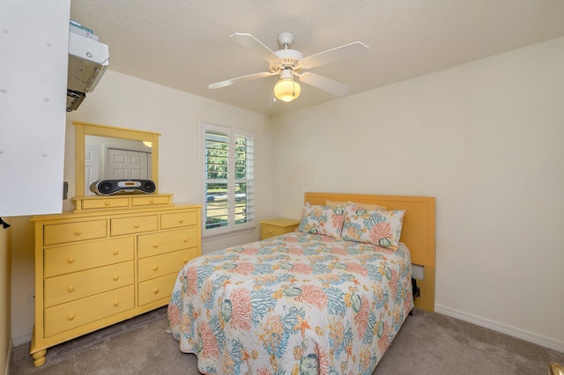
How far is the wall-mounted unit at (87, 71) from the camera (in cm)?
93.7
